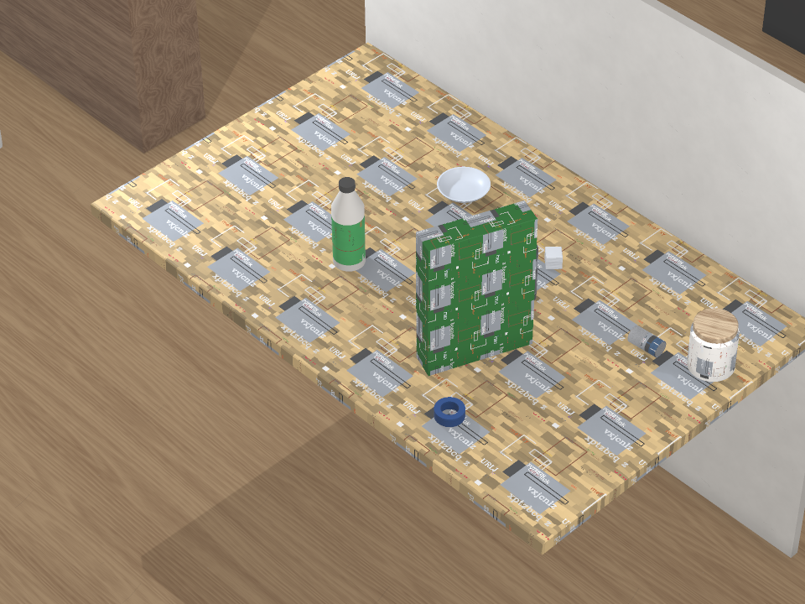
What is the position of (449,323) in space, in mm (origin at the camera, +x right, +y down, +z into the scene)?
(82, 37, 4036)

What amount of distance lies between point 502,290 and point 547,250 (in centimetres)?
28.5

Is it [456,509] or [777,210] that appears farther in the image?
[456,509]

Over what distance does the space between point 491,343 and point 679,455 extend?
0.766 m

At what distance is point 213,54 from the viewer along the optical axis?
5809 mm

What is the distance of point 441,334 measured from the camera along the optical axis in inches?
159.26

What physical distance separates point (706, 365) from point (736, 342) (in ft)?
0.215

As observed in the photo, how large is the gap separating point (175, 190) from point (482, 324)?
2.441 ft

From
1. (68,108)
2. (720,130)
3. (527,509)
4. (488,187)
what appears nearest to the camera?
(527,509)

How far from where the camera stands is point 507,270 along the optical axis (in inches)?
157.82

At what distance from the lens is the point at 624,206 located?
4428 millimetres

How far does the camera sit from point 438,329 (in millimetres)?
4034

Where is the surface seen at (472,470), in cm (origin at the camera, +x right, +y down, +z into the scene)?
(11.8, 28.3, 394.0)

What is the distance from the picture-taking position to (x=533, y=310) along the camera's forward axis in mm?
4103

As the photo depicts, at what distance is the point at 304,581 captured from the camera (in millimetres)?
4575

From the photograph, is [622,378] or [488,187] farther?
[488,187]

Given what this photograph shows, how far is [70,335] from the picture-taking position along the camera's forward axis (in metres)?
5.082
